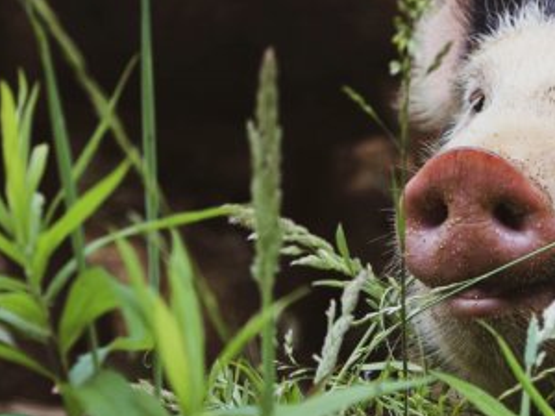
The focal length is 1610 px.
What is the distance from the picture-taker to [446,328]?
218 cm

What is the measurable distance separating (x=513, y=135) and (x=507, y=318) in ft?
0.82

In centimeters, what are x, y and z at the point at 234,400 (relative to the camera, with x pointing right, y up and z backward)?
(-4, -19, -158)

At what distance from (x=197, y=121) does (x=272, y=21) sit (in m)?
0.35

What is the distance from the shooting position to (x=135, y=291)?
1.23m

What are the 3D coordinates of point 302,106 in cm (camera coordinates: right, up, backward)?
(6, 26, -404)

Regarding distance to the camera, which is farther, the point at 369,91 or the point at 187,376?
the point at 369,91

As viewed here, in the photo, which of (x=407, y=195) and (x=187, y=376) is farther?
(x=407, y=195)

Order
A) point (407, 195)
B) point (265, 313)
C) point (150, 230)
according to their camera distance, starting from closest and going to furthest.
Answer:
point (265, 313) → point (150, 230) → point (407, 195)

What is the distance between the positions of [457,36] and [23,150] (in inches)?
57.2

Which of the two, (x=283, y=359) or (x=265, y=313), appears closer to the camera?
(x=265, y=313)

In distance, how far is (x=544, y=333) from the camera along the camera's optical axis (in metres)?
1.41

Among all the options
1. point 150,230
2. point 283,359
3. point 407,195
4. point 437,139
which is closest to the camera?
point 150,230

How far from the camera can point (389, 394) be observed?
66.0 inches

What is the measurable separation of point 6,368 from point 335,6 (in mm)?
1405

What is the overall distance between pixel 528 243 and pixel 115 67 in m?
2.32

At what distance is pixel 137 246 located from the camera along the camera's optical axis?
15.5 feet

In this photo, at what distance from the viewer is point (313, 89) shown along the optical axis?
4.02 meters

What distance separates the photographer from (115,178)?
4.16 ft

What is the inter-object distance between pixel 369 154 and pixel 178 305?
288 cm

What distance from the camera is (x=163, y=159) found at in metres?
4.22

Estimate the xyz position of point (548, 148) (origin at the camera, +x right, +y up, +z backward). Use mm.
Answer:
(341, 75, -2004)

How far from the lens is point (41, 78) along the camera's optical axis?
4182 millimetres
